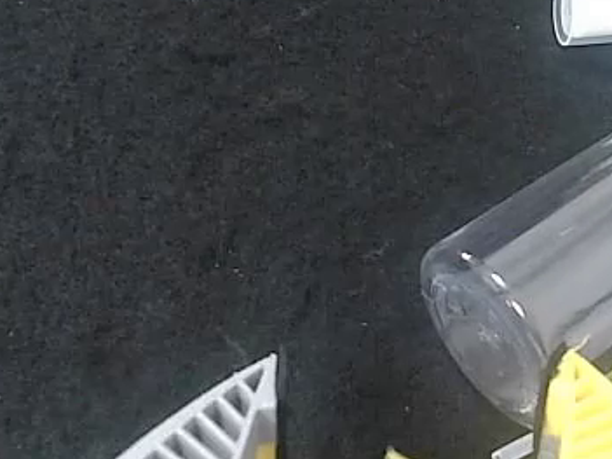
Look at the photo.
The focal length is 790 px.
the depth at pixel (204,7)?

21.4 centimetres

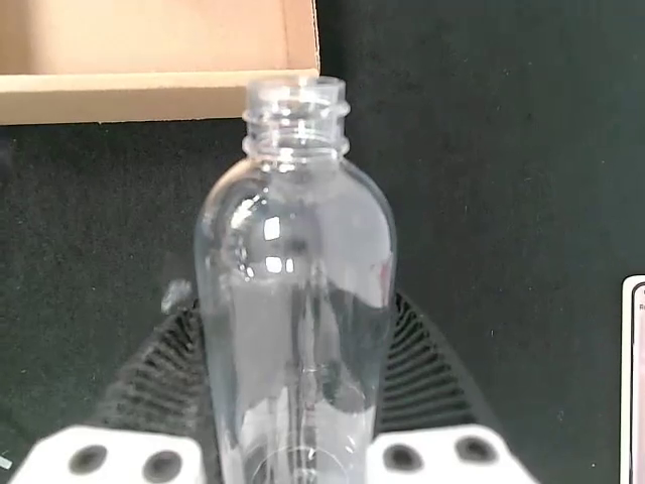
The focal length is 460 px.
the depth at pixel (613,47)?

30.4 centimetres

